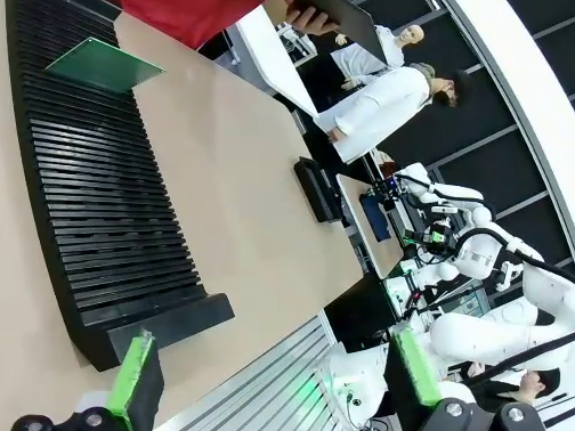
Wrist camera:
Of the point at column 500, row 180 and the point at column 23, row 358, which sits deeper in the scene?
Farther: the point at column 500, row 180

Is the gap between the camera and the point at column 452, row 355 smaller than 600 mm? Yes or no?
no

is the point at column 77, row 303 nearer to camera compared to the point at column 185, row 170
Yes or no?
yes

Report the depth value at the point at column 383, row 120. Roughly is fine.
It's 2615 mm away.

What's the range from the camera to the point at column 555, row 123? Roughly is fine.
3947 mm, roughly.

